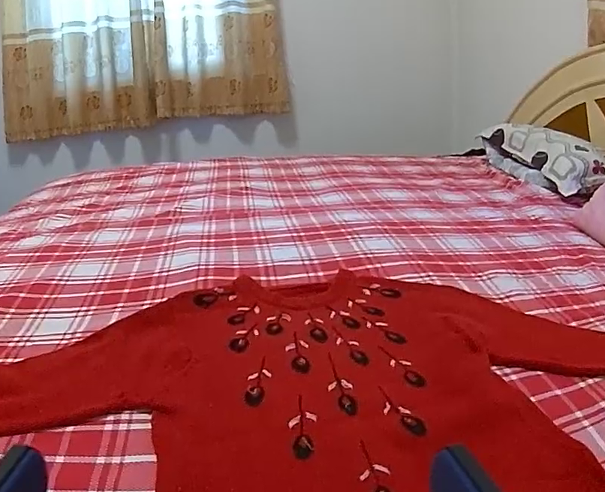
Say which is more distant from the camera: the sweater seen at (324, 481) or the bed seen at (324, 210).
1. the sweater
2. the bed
2

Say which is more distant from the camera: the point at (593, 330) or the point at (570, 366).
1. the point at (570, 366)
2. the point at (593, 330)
2

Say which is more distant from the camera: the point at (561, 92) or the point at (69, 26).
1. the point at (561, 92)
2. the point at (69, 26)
2

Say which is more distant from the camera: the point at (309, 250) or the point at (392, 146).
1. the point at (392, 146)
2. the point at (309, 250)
1

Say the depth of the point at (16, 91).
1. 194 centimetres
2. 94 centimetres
1

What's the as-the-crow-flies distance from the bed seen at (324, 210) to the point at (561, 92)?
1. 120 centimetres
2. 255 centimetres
1

